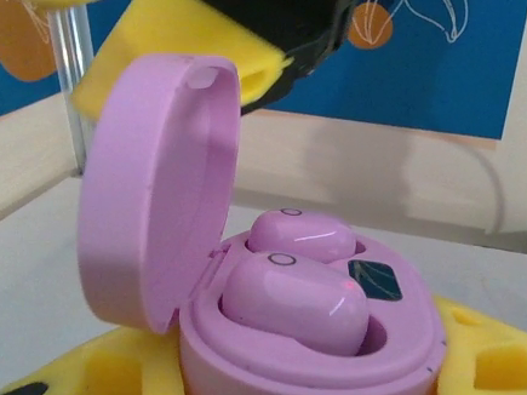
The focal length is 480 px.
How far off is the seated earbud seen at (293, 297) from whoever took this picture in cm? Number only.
6.1
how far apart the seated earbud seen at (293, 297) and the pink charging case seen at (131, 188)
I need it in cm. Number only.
2.4
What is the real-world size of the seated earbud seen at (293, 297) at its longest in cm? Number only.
2.0
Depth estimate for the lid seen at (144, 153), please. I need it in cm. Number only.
5.2
